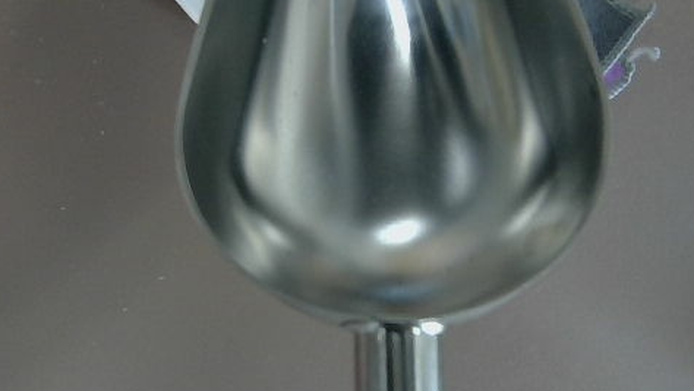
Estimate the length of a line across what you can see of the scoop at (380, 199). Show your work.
Physical size ≈ 8.9 cm
Edge pixels: (191, 199), (593, 199)
Size in pixels = 593 - 191 = 402 px
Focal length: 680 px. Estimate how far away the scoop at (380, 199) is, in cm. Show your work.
Distance from the camera = focal length · physical size / size in pixels = 680 · 8.9 / 402 = 15.1 cm
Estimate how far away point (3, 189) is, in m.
0.33
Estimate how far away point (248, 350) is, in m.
0.36
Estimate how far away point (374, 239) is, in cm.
13.2
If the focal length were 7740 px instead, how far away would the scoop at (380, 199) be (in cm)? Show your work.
Distance from the camera = focal length · physical size / size in pixels = 7740 · 8.9 / 402 = 171.4 cm
